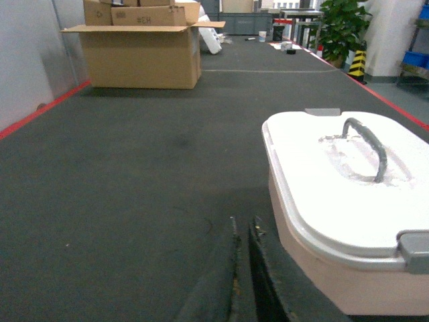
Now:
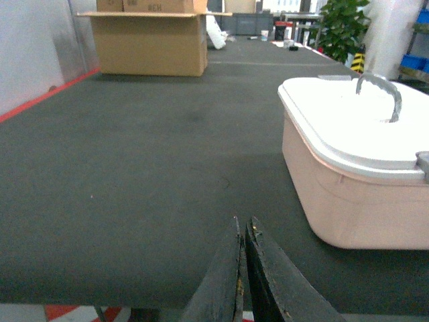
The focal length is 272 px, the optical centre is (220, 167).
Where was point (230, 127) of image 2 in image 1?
[218, 153]
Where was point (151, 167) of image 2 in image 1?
[132, 206]
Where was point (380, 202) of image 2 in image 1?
[358, 280]
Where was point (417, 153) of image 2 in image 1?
[398, 235]
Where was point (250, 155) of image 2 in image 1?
[235, 189]
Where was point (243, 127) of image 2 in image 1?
[232, 153]
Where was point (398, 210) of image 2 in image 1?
[378, 286]
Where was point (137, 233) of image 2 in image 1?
[110, 291]
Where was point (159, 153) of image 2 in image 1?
[141, 188]
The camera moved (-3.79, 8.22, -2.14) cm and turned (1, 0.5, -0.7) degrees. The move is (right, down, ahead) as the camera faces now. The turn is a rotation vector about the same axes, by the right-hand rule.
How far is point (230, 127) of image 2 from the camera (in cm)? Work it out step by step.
Match in image 1: (218, 153)
Lens distortion: small
With the camera's turn undone = (218, 153) rotated by (-1, -0.5, 0.7) degrees = (216, 158)
Parallax in y = 158 - 127 = 31 px
Pixels from centre = 158 - 167 = -9 px
Depth = (focal length × move down - pixels from centre × move ahead) / parallax = (272 × 8.22 - (-9) × (-2.14)) / 31 = (2235.84 - 19.26) / 31 = 2216.58 / 31 = 71.5 cm
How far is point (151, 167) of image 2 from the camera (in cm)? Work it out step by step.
Match in image 1: (132, 206)
Lens distortion: small
With the camera's turn undone = (132, 206) rotated by (-1, -0.5, 0.7) degrees = (129, 210)
Parallax in y = 210 - 167 = 43 px
Pixels from centre = 210 - 167 = 43 px
Depth = (focal length × move down - pixels from centre × move ahead) / parallax = (272 × 8.22 - 43 × (-2.14)) / 43 = (2235.84 - (-92.02)) / 43 = 2327.86 / 43 = 54.1 cm
